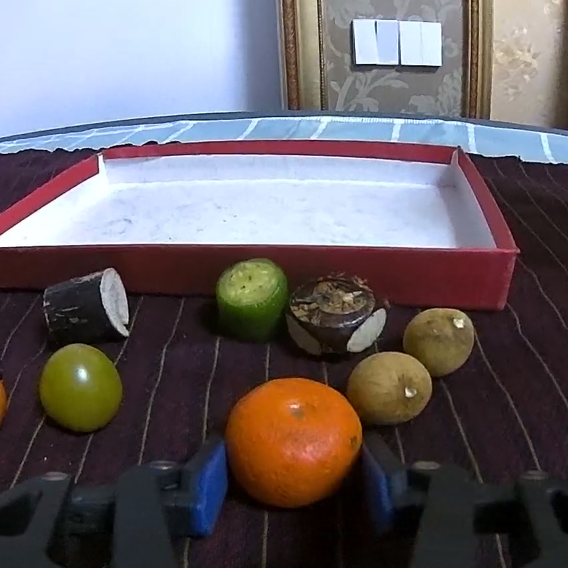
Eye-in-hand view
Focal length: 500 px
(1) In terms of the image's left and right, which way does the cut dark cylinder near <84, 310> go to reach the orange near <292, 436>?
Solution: right
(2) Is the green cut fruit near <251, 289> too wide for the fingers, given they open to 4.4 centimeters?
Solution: no
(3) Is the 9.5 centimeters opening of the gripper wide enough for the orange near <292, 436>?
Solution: yes
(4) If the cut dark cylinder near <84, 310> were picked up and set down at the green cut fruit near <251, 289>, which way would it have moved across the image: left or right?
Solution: right
